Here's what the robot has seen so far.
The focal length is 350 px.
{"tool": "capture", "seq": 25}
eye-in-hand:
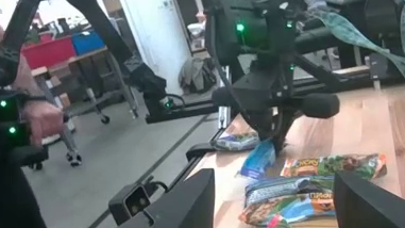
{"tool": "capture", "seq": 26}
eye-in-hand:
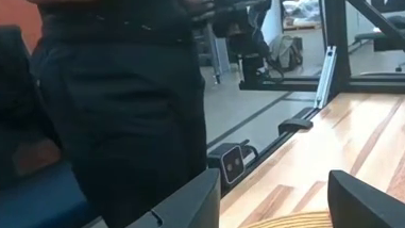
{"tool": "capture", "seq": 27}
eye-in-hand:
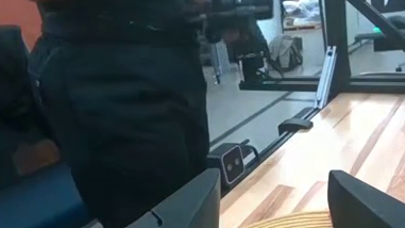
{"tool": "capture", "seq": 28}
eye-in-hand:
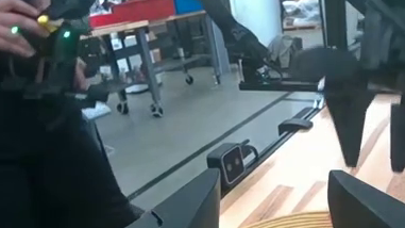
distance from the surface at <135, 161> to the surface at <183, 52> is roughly 2.4 meters
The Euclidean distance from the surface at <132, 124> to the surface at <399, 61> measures 3.6 meters.
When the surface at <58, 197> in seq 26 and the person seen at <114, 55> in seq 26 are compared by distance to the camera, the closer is the person seen at <114, 55> in seq 26.
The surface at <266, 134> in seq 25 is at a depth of 0.5 meters.
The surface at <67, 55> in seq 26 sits 0.6 meters from the camera.
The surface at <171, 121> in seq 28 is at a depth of 3.6 meters.
